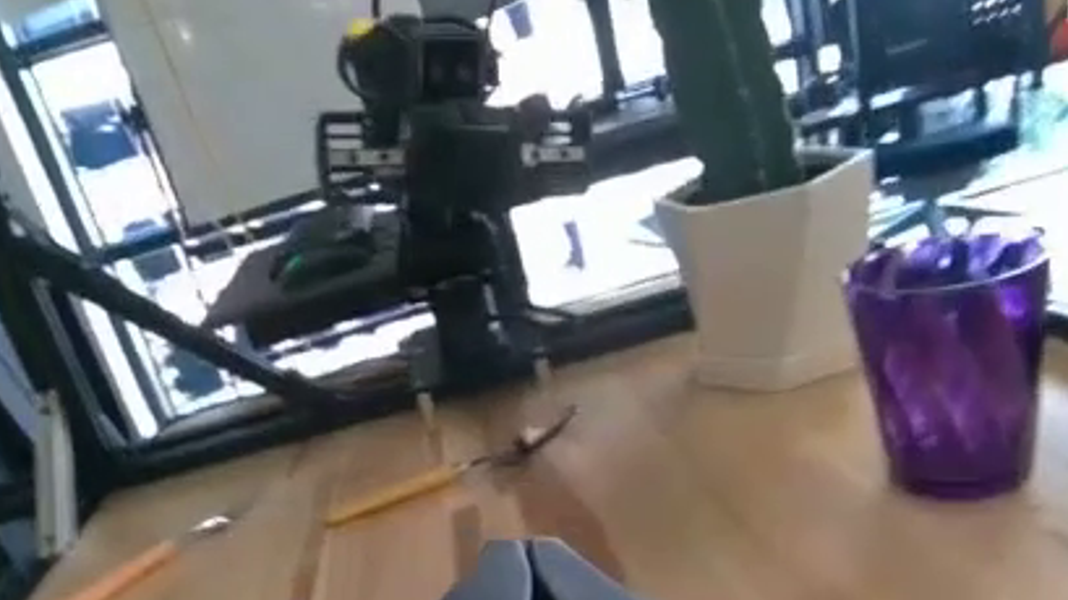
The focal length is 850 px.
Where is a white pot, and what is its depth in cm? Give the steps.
Location: (763, 246)
Edges: (687, 295), (862, 251)
Apparent size = √((862 − 687)² + (295 − 251)²) = 180 px
True size ≈ 11.6 cm
Distance = focal length × true size / apparent size = 850 × 11.6 / 180 = 54.8 cm
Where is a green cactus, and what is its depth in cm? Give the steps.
Location: (735, 134)
Edges: (670, 81), (771, 57)
Apparent size = √((771 − 670)² + (81 − 57)²) = 104 px
True size ≈ 6.7 cm
Distance = focal length × true size / apparent size = 850 × 6.7 / 104 = 54.8 cm
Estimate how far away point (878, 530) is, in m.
0.416
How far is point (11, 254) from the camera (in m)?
0.711
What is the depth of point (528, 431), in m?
0.655
